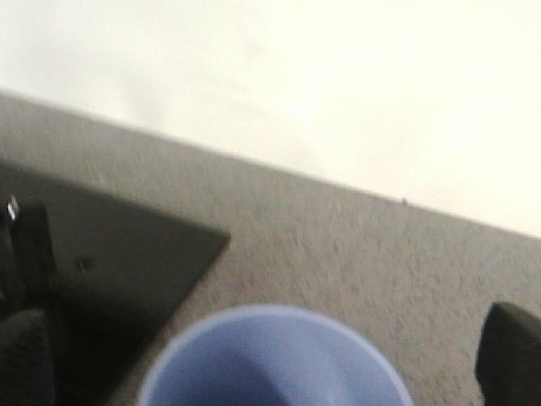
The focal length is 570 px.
What's the depth of point (213, 256) in this frame?
39 centimeters

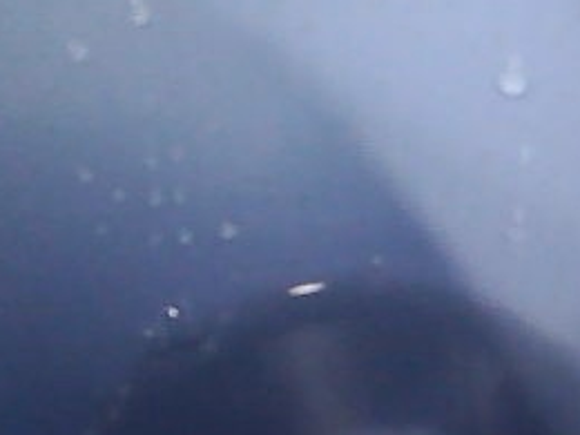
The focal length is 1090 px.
What's the depth of point (27, 351) in this frame?
11 centimeters

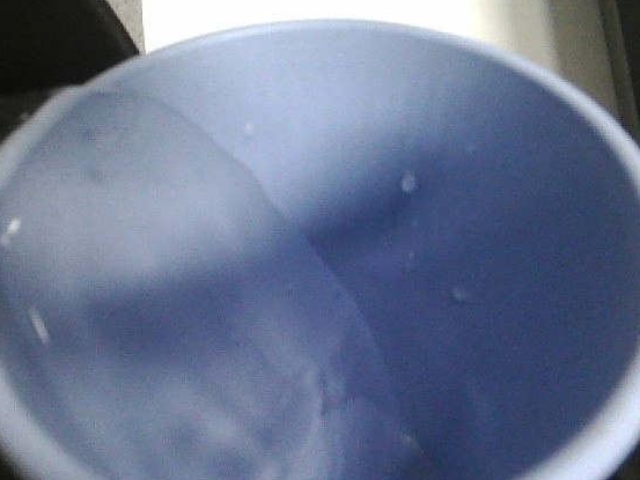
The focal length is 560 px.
What's the depth of point (569, 32) in this frame?
33 centimeters

